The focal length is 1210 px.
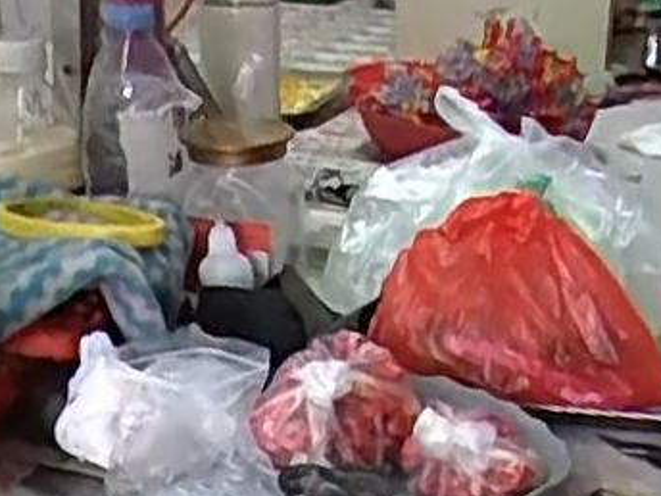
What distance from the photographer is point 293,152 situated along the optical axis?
1.194 meters

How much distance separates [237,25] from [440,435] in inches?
20.88

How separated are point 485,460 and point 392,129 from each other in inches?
24.59

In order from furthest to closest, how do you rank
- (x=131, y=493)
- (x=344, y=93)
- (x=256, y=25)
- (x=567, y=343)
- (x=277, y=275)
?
(x=344, y=93), (x=256, y=25), (x=277, y=275), (x=567, y=343), (x=131, y=493)

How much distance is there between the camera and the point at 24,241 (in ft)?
2.144

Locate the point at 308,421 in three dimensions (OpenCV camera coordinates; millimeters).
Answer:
(-11, 83, 578)

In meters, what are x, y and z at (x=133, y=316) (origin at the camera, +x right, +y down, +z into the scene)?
(-0.103, 0.036, 0.635)

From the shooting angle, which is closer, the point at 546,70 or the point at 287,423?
the point at 287,423

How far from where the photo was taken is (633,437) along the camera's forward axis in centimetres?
63.9

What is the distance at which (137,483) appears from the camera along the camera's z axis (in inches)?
22.09

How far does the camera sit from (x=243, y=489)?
560 mm

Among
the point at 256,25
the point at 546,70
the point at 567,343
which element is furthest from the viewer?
the point at 546,70

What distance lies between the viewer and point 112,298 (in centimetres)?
63.1

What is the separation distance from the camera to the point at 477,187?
0.765m

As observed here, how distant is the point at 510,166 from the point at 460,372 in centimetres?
18.6

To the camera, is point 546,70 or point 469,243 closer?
point 469,243

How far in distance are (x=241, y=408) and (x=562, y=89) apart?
2.235 ft

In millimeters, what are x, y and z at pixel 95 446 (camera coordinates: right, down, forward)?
(-111, 94, 575)

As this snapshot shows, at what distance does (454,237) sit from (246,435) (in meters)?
0.146

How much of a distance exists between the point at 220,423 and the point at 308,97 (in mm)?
834

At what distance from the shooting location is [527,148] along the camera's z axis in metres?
0.791

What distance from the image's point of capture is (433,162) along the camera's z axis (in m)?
0.818
